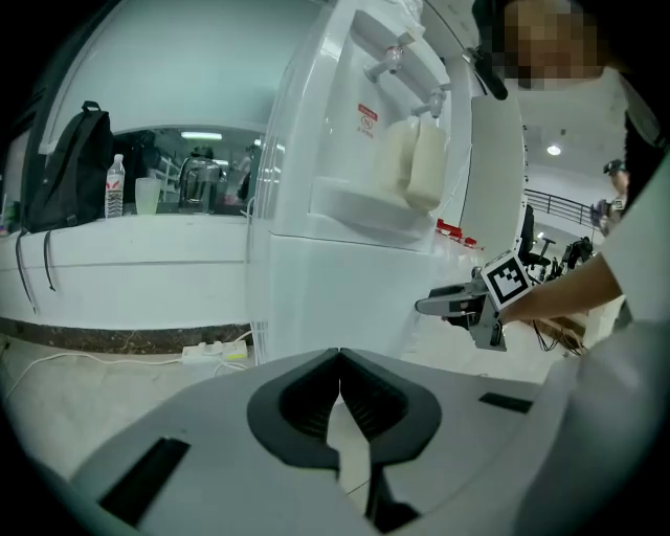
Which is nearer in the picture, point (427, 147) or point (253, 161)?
point (427, 147)

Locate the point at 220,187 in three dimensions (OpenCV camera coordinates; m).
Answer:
(-0.424, -0.296, 0.465)

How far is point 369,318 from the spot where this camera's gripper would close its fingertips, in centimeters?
12.5

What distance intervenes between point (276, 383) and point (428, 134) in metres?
0.237

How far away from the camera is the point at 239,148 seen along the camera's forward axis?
0.511m

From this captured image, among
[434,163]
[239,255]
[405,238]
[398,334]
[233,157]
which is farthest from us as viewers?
[233,157]

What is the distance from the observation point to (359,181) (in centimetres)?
18.0

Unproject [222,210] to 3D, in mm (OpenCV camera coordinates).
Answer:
(-425, -217, 497)

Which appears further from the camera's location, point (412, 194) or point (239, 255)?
point (239, 255)

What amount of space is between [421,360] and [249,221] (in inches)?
29.00

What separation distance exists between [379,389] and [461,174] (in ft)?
4.999

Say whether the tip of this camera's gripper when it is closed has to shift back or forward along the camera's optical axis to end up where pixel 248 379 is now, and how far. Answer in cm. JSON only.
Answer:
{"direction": "back", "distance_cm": 4.7}

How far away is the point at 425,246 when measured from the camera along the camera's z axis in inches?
10.33

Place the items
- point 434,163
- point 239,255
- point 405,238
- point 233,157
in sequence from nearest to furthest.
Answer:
point 434,163
point 405,238
point 239,255
point 233,157

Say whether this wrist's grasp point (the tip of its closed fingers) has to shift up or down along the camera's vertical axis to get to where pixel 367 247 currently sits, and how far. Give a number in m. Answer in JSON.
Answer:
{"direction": "up", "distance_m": 0.079}

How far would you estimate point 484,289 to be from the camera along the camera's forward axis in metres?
0.201

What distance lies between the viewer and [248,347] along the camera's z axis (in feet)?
1.361

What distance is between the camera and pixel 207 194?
1.258ft

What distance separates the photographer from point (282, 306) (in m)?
0.153

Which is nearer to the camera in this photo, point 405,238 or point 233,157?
point 405,238

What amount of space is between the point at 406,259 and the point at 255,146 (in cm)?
75.9

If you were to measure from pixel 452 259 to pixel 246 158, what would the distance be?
2.980ft

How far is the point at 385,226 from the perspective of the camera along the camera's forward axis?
175 mm

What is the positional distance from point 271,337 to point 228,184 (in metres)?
0.635

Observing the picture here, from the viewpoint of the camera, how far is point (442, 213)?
111.9cm

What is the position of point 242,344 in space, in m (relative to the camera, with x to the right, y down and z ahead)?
(-0.277, 0.224, 0.400)

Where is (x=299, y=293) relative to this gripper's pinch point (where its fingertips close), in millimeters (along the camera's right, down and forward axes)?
(-45, -28, 48)
